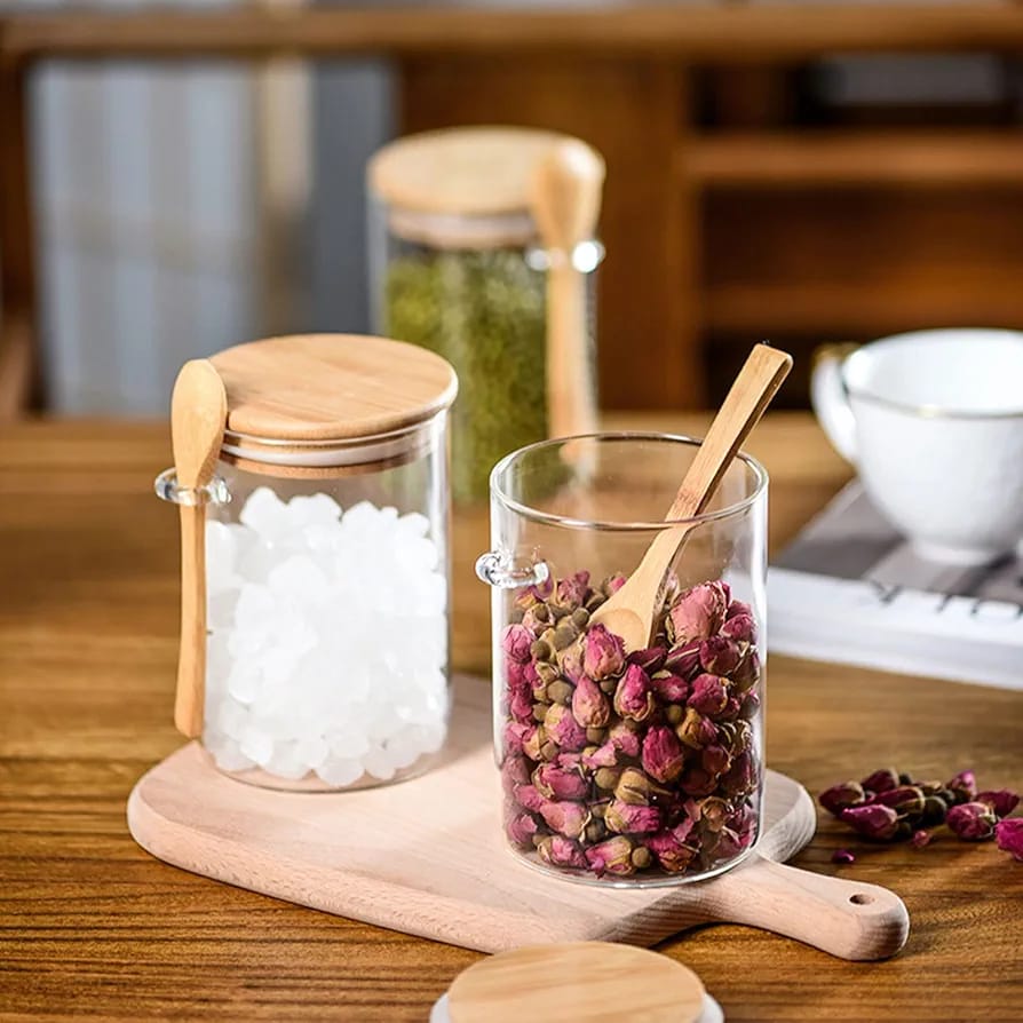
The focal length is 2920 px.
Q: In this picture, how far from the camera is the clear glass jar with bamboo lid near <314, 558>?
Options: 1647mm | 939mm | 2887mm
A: 939mm
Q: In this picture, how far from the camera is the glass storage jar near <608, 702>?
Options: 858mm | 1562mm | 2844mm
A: 858mm
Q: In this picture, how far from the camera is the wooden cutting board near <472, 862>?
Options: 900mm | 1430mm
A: 900mm
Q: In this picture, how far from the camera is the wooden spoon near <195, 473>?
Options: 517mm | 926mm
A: 926mm
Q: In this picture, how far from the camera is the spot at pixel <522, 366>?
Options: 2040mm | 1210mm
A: 1210mm
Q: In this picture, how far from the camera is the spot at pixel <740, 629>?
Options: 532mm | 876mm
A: 876mm
